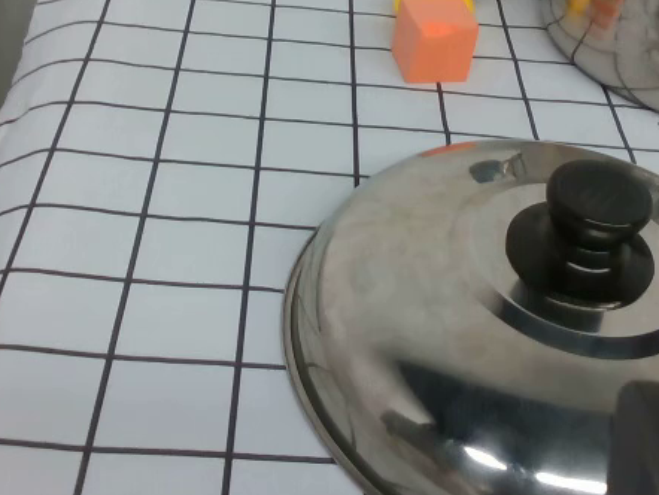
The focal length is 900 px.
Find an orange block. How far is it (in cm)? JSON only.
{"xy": [436, 29], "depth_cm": 48.2}
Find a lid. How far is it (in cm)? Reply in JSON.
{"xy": [476, 307], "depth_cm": 31.0}
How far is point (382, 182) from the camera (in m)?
0.387
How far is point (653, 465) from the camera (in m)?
0.092
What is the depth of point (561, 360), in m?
0.296
